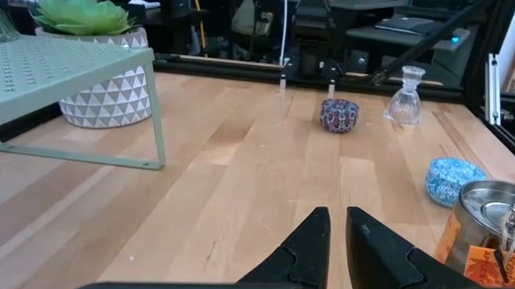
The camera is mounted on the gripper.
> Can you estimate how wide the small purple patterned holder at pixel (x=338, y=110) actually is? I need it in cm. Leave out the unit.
5.7
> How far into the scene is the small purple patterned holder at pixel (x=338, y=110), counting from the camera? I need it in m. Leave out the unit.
0.507
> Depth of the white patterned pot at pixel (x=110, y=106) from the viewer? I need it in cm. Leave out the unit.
45.5
